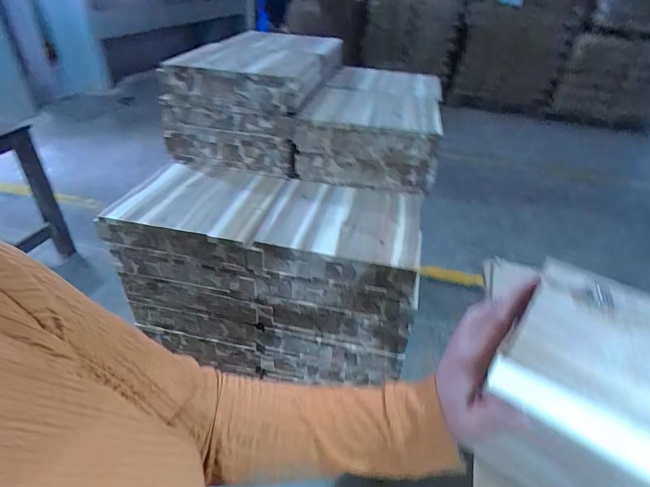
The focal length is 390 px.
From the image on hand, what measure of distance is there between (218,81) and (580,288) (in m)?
1.012

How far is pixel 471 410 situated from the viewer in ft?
0.911

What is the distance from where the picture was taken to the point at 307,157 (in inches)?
44.93

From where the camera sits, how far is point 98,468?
0.636 ft

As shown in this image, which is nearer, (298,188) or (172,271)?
(172,271)

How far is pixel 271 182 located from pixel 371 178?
311mm

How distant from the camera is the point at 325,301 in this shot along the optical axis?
3.301ft

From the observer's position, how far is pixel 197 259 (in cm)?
97.6

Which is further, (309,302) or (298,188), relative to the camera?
(298,188)

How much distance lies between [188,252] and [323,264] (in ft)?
1.126

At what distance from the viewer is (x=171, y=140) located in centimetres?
115.9

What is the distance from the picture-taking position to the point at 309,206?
1.041 meters

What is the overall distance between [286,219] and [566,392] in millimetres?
856

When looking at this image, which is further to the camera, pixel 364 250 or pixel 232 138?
pixel 232 138

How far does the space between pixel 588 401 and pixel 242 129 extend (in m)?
1.075

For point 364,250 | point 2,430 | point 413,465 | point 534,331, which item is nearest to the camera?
point 2,430

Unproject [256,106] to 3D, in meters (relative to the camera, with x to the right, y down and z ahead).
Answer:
(-0.190, -0.382, 1.071)

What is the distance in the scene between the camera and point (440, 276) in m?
2.179

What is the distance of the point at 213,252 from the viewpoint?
952 mm

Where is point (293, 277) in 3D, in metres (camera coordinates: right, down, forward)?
(-0.081, 0.087, 0.973)

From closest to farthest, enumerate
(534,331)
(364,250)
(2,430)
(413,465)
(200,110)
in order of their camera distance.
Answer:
(2,430), (534,331), (413,465), (364,250), (200,110)

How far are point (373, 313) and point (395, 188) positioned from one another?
398 millimetres

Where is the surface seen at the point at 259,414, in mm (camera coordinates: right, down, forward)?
(-57, 150, 336)
